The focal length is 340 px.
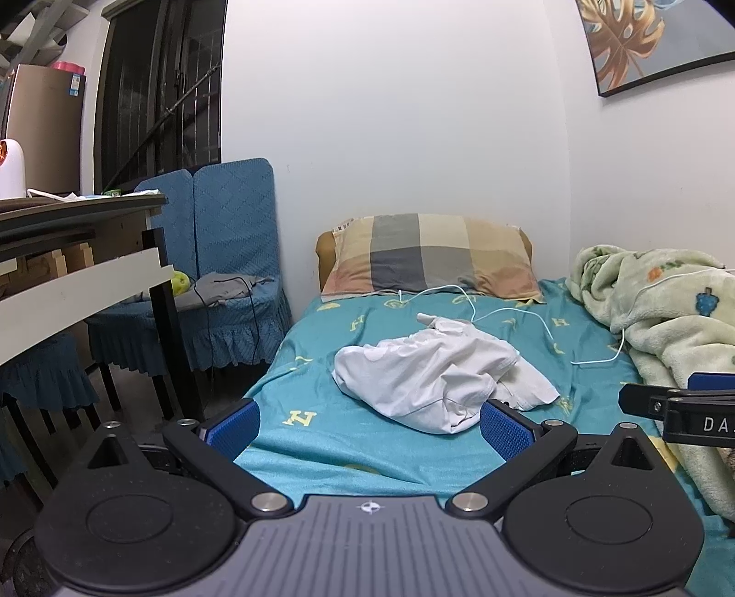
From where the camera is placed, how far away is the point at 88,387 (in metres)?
0.859

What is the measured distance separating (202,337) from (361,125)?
3.337 ft

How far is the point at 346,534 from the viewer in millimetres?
52

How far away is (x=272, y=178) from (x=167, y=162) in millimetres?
650

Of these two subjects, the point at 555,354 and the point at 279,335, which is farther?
the point at 279,335

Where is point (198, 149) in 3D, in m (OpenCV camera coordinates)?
(-0.826, -0.814, 1.342)

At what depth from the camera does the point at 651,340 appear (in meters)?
0.433

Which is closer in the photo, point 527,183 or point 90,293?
point 90,293

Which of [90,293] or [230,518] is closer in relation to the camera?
[230,518]

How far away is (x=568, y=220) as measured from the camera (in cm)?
132.5

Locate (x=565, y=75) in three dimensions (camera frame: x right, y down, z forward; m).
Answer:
(0.882, -1.114, 1.072)

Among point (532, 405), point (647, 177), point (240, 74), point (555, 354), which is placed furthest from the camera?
point (240, 74)

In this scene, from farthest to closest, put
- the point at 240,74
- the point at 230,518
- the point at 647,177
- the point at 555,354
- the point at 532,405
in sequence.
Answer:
the point at 240,74 > the point at 647,177 > the point at 555,354 > the point at 532,405 > the point at 230,518

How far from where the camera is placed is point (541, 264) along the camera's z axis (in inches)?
54.35

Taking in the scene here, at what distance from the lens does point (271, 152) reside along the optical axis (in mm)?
1290

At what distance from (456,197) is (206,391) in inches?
49.73

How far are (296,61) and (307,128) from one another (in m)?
0.345

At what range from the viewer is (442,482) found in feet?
1.086

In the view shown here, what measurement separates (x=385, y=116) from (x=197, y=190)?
0.842 metres

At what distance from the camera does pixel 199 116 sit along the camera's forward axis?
1.285 metres

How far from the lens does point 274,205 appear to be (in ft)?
4.415

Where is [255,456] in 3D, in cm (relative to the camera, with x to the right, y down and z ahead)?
(-14.2, 16.7, 38.2)

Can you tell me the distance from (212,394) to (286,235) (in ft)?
2.376
